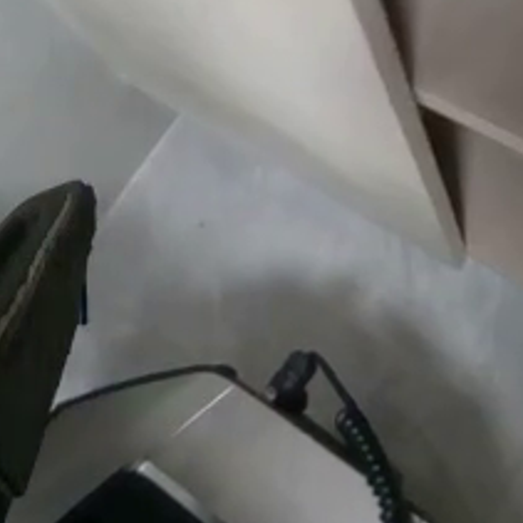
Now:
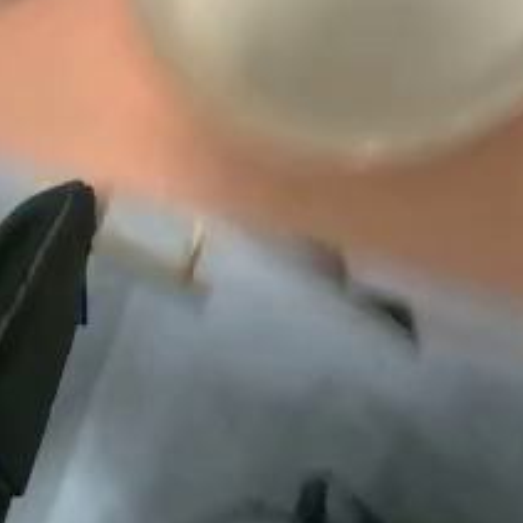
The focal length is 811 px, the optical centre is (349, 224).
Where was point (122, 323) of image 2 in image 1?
[141, 165]
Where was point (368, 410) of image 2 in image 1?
[384, 320]
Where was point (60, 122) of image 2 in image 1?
out of view
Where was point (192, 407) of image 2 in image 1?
[195, 273]
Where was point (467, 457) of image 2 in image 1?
[482, 398]
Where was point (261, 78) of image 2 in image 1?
out of view
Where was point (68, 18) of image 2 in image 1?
out of view
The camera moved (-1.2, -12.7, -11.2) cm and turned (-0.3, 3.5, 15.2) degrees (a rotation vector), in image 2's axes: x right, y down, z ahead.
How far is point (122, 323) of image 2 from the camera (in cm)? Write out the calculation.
Same point in image 1: (141, 165)
Lens distortion: small
With the camera's turn undone = (141, 165) rotated by (0.3, -3.5, -15.2) degrees = (79, 224)
Disparity in y = 224 - 323 = -99 px
Pixels from centre = 224 - 224 = 0 px
Depth = (focal length * move down - pixels from centre * move ahead) / disparity = (811 * (-12.7) - 0 * (-11.2)) / (-99) = (-10299.7 - 0) / (-99) = -10299.7 / (-99) = 104.0 cm
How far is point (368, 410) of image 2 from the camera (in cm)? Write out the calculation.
Same point in image 1: (384, 320)
Lens distortion: small
With the camera's turn undone = (384, 320) rotated by (0.3, -3.5, -15.2) degrees = (358, 310)
Disparity in y = 310 - 410 = -100 px
Pixels from centre = 310 - 224 = 86 px
Depth = (focal length * move down - pixels from centre * move ahead) / disparity = (811 * (-12.7) - 86 * (-11.2)) / (-100) = (-10299.7 - (-963.2)) / (-100) = -9336.5 / (-100) = 93.4 cm
